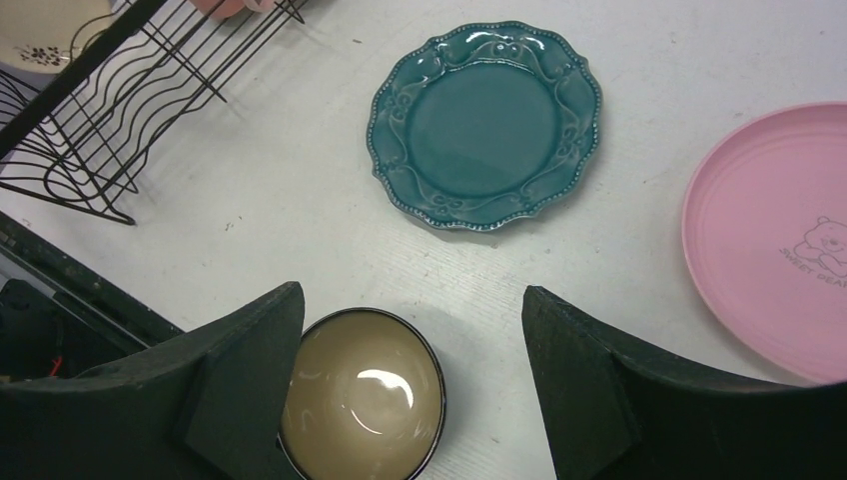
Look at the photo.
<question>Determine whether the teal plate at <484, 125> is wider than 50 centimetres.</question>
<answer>no</answer>
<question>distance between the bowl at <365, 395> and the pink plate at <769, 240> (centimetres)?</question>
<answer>32.2 centimetres</answer>
